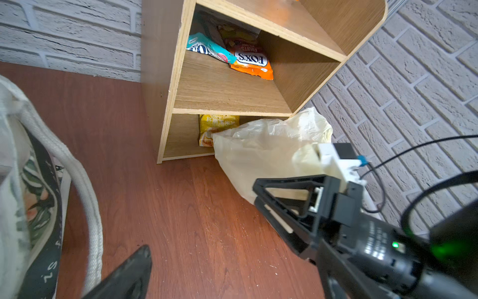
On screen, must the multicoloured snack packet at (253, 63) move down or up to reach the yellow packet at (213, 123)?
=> down
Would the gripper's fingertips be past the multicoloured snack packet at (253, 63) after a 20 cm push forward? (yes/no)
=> no
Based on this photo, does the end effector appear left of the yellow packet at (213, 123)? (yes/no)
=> no
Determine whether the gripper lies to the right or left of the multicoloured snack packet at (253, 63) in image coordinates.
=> left
